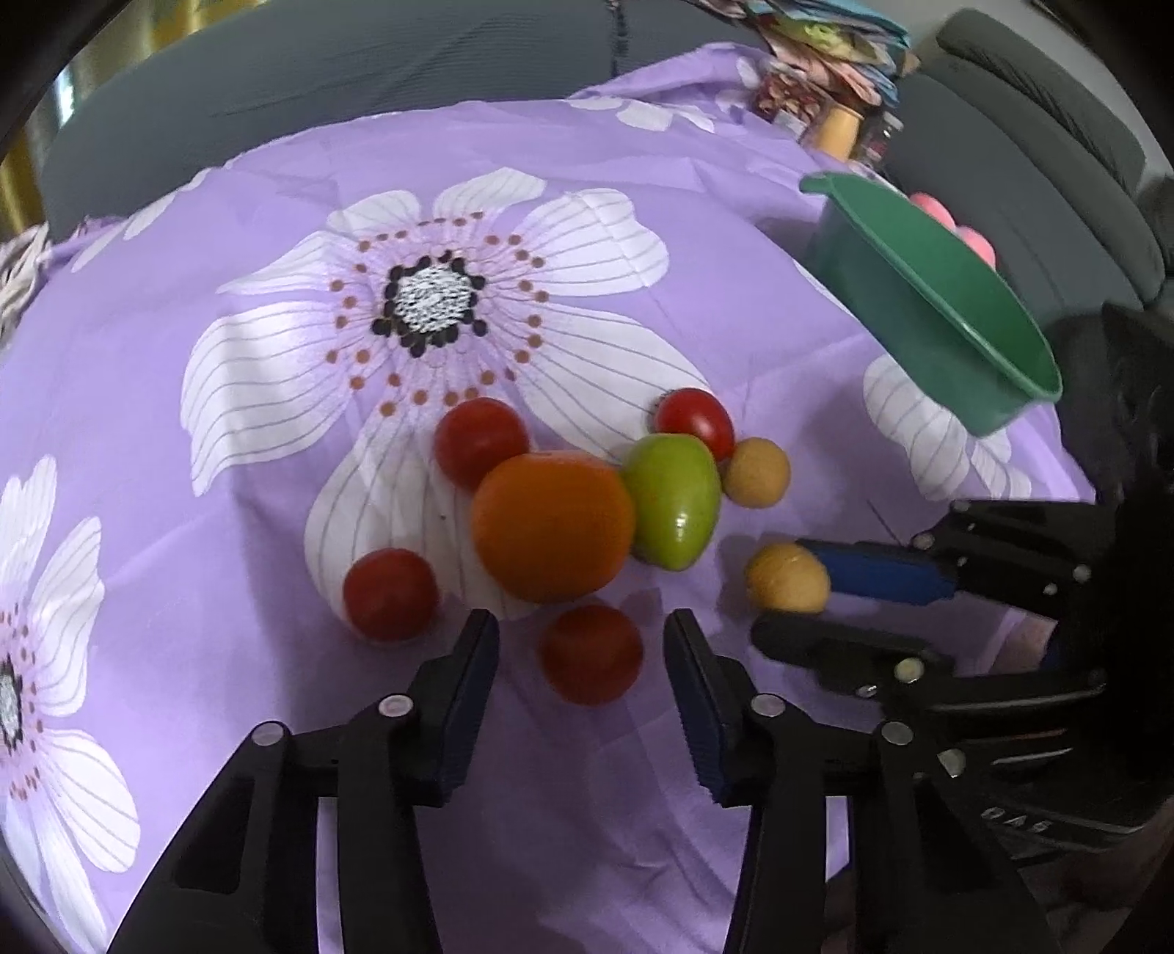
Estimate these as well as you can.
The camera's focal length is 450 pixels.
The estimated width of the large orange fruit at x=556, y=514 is 1.7 inches.
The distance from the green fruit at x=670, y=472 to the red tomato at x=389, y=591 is 3.4 inches.
